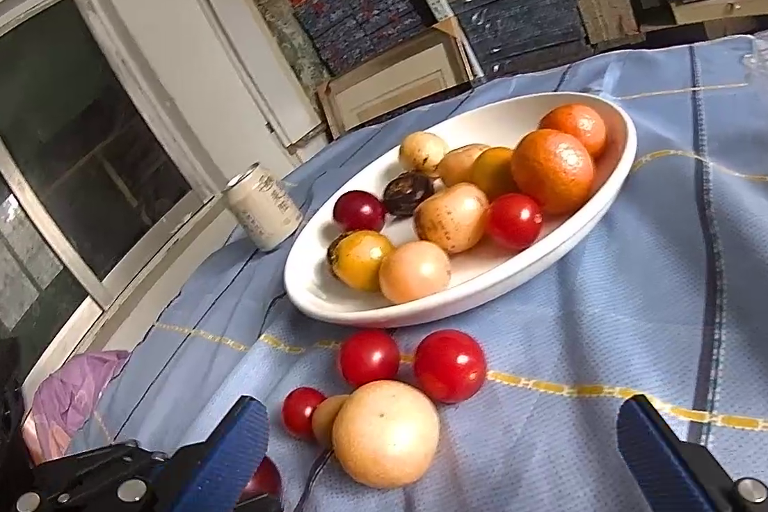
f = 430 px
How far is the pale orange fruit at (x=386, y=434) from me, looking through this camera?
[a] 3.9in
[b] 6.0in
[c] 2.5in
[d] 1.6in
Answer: b
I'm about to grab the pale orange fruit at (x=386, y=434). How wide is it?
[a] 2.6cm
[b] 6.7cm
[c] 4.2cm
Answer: c
